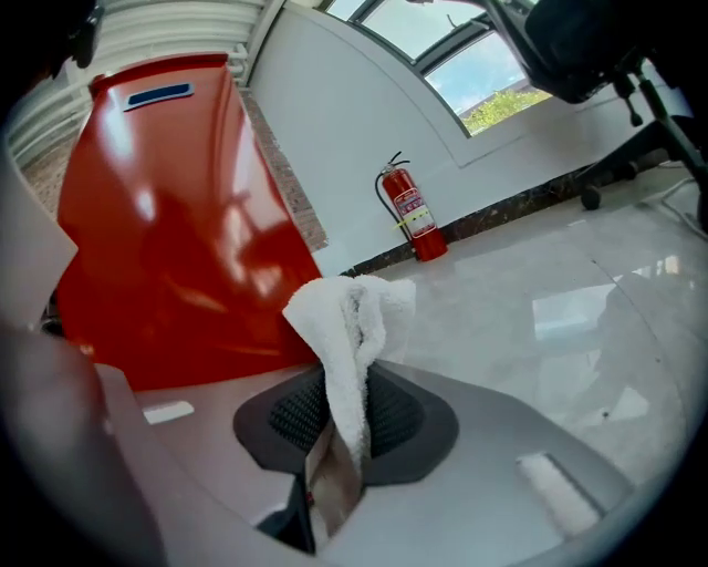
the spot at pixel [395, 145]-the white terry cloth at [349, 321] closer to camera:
The white terry cloth at [349, 321]
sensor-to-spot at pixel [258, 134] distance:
1162 mm
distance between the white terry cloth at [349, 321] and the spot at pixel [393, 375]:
39 mm
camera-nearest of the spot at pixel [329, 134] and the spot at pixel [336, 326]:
The spot at pixel [336, 326]
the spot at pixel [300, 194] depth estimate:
1316 mm
